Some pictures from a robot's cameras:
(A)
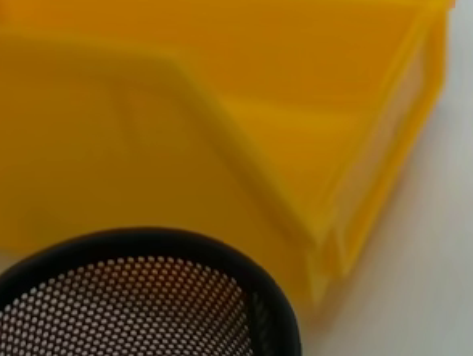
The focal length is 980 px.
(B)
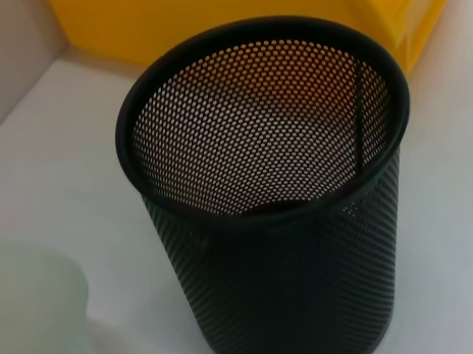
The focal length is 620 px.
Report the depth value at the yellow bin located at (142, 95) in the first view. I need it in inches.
10.7 in.
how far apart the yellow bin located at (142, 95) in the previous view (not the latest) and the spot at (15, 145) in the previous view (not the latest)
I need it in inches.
2.7 in.
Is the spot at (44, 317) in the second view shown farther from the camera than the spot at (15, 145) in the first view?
No.
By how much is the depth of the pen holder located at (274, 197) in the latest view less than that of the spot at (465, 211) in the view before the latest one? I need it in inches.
4.2 in.
